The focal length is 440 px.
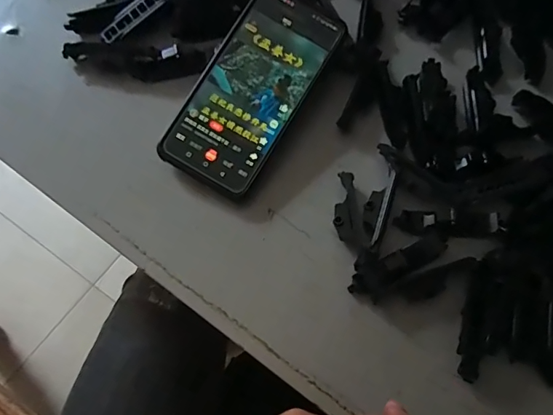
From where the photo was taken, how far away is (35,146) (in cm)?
37.8

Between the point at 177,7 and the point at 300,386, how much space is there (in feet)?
1.087

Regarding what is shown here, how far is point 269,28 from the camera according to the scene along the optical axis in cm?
37.4

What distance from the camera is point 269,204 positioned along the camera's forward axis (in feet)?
1.137

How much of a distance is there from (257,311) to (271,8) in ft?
0.793

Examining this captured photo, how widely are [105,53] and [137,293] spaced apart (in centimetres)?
22.0

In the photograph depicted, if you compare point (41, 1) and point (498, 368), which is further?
point (41, 1)

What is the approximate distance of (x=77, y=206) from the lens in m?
0.350

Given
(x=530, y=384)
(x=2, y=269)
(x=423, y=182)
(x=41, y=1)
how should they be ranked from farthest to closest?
(x=2, y=269) → (x=41, y=1) → (x=423, y=182) → (x=530, y=384)

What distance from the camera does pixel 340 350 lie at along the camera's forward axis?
0.302 meters

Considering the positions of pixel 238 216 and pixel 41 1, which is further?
pixel 41 1

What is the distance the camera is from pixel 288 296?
321 millimetres

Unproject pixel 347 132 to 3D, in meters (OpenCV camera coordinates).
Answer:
(0.059, -0.059, 0.368)

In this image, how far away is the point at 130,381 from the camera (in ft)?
1.294

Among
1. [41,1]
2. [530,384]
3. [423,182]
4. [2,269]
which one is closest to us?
[530,384]

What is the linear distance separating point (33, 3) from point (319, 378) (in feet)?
1.348

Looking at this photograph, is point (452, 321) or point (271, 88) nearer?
point (452, 321)

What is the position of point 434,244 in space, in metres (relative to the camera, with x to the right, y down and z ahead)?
(0.119, 0.029, 0.319)

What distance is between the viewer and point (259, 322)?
314 millimetres

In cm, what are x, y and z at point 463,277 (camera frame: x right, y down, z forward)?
(13.7, 5.2, 30.8)

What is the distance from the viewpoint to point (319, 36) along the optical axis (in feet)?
1.210

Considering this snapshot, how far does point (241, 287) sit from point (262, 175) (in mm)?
89

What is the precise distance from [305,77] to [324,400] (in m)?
0.246
